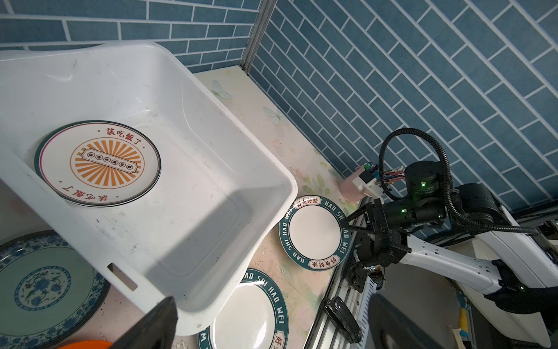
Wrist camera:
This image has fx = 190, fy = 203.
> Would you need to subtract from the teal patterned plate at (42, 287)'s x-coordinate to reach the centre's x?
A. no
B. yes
A
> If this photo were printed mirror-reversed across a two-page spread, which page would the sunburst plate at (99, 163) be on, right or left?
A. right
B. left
A
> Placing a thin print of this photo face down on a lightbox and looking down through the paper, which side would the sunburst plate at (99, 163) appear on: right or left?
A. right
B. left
A
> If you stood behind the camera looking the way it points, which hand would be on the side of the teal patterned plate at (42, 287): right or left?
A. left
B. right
A
